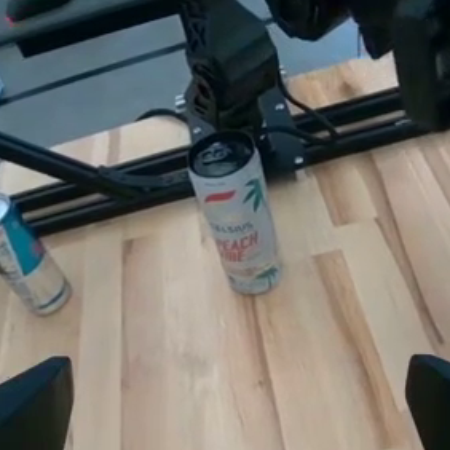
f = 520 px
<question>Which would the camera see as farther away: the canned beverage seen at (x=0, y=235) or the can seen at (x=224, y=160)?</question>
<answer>the canned beverage</answer>
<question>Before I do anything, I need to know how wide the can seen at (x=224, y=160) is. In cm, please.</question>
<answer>5 centimeters</answer>
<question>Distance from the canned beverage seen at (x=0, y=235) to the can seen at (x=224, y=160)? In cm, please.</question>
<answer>22 centimeters</answer>
